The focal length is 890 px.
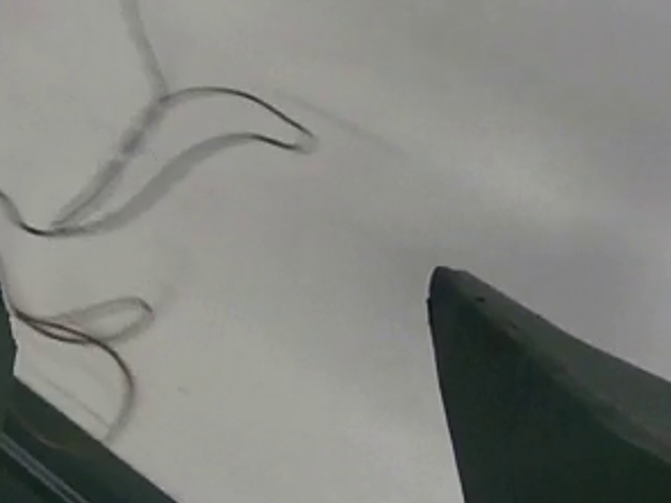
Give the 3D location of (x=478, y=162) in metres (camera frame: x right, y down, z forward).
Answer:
(0.049, -0.031, 0.318)

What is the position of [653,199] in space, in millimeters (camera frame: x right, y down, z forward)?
(103, -18, 302)

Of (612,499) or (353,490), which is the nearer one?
(612,499)

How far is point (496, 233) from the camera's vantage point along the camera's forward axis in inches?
12.49

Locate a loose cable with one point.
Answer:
[114,165]

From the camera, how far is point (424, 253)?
0.33m

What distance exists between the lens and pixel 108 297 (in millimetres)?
364

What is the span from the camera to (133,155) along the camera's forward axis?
14.07 inches

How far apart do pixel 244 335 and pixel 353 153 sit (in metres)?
0.08

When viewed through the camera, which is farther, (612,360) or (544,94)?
(544,94)

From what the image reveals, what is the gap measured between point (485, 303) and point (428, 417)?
0.676 ft

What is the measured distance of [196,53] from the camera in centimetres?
34.7

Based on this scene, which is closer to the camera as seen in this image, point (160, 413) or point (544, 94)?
point (544, 94)

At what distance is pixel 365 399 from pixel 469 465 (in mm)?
202

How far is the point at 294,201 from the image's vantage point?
33.8cm

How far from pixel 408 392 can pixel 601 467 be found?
243mm

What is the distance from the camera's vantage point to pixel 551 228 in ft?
1.02

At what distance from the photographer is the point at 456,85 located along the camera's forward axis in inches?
12.54
